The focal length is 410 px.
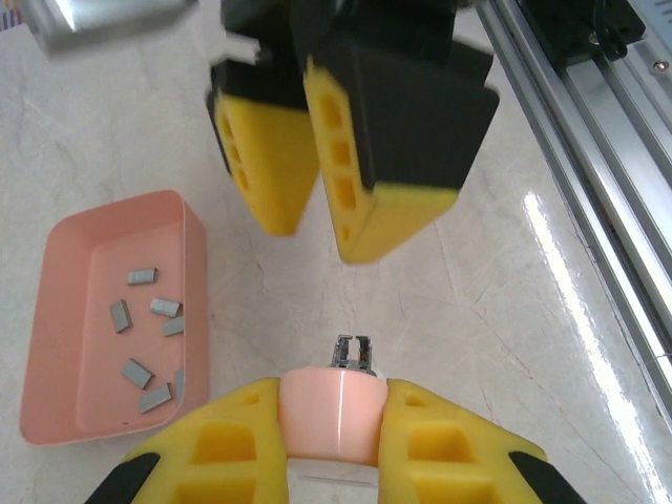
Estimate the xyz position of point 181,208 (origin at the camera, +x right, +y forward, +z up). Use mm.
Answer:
(-128, 353, 39)

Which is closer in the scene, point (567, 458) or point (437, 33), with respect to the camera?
point (437, 33)

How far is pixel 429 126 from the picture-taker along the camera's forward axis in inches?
4.48

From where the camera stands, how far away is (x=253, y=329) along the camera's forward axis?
31.8 cm

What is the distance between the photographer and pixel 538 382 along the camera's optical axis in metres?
0.259

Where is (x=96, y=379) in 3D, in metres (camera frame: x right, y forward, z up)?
(-0.191, 0.333, -0.103)

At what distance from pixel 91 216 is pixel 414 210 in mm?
325

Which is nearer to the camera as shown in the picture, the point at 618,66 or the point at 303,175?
the point at 303,175

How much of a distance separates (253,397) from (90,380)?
318mm

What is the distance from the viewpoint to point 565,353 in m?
0.261

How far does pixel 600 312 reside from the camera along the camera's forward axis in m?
0.265

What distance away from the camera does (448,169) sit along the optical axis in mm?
122

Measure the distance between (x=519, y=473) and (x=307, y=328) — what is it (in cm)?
25.7

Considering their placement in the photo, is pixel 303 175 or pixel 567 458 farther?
pixel 567 458

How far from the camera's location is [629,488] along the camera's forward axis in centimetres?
22.9

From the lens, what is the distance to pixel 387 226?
12.6cm

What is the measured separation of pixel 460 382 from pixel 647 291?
13.4cm
